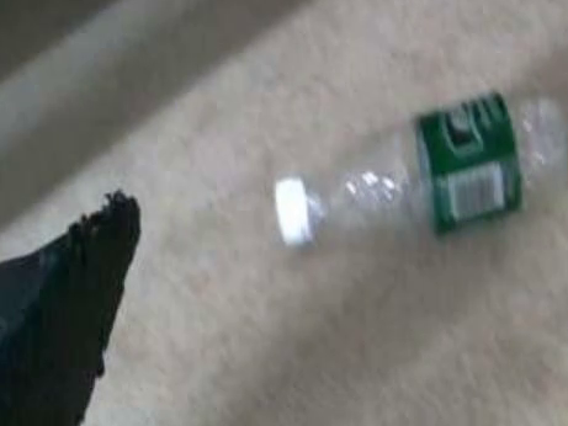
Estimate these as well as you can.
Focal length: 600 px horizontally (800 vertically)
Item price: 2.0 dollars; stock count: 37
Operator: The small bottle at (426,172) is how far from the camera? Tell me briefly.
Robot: Close to 35.6 cm.
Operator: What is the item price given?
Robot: The item price is 2.0 dollars.
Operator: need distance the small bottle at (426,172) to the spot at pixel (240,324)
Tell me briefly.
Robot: ~13.8 cm
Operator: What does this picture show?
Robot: A clear plastic bottle with a white cap and a green label lies on its side on a beige, speckled surface, with a dark gripper part at the left edge.
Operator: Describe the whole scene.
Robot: The view is slightly blurry and looks onto a beige, mottled surface where a transparent bottle with a green label and white cap is lying on its side. A dark, rough-edged gripper part reaches in from the lower left. A grey band crosses the upper left corner, and soft shadows fall across the surface.
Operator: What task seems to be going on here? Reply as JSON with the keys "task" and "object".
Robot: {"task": "likely approaching an item to pick it up", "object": "plastic bottle"}
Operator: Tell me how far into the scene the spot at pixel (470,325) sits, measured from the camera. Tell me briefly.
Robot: It's roughly 35.3 cm from the lens.
